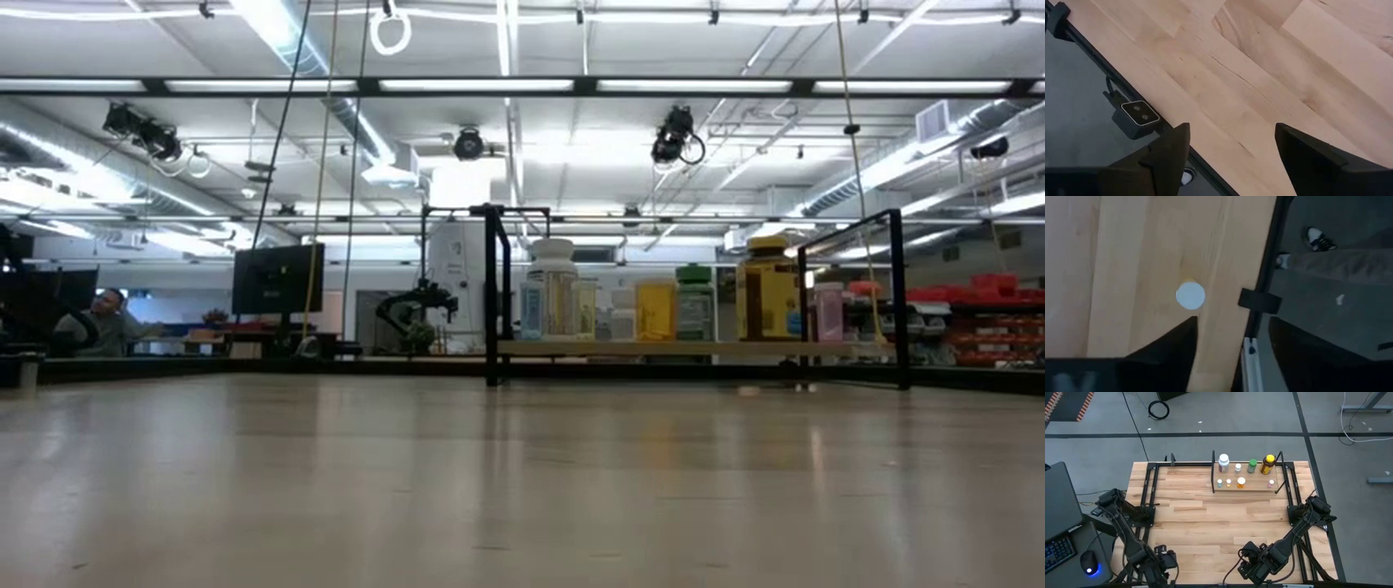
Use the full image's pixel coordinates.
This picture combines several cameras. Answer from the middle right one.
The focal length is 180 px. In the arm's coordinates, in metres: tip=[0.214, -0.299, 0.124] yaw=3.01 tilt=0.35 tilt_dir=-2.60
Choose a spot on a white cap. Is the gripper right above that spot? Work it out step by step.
White cap: pixel (1190, 296)
Where the gripper would land: (1202, 297)
Gap right in the image: about -0.021 m
Gap up in the image: about 0.011 m
Image right, in the arm's axes = (cos(yaw), sin(yaw)) = (cos(3.01), sin(3.01)) = (-0.991, 0.131)
Image up, in the arm's axes = (-sin(yaw), cos(yaw)) = (-0.131, -0.991)
Move = gap right * image right + gap up * image up = -0.021 * (-0.991, 0.131) + 0.011 * (-0.131, -0.991) = (0.019, -0.014) m
Goal = tip + move = (0.214, -0.299) + (0.019, -0.014) = (0.233, -0.313) m
Distance to move = sqrt(0.019^2 + (-0.014)^2) = 0.024 m
Lined up (within 0.02 m)? 0.024 >= 0.02, so no
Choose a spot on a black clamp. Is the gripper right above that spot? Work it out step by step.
Black clamp: pixel (1260, 300)
Where the gripper would land: (1202, 297)
Gap right in the image: about 0.077 m
Gap up in the image: about -0.005 m
Image right, in the arm's axes = (cos(yaw), sin(yaw)) = (cos(3.01), sin(3.01)) = (-0.991, 0.131)
Image up, in the arm's axes = (-sin(yaw), cos(yaw)) = (-0.131, -0.991)
Move = gap right * image right + gap up * image up = 0.077 * (-0.991, 0.131) + (-0.005) * (-0.131, -0.991) = (-0.076, 0.015) m
Goal = tip + move = (0.214, -0.299) + (-0.076, 0.015) = (0.138, -0.284) m
Distance to move = sqrt((-0.076)^2 + 0.015^2) = 0.077 m
Lined up (within 0.02 m)? 0.077 >= 0.02, so no
